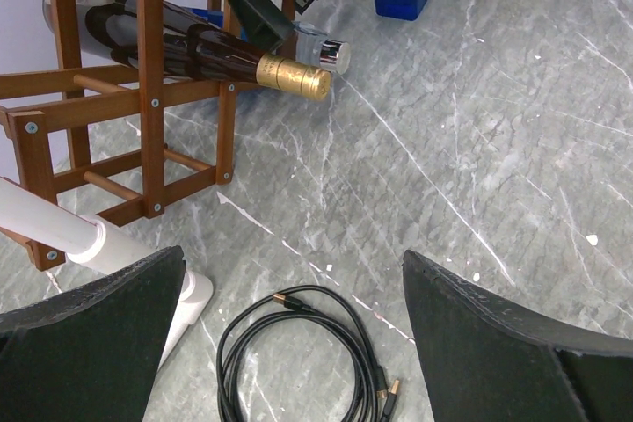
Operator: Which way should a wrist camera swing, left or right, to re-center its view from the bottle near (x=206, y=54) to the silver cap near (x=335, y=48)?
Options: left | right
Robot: right
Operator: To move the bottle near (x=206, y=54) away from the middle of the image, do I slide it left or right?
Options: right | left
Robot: left
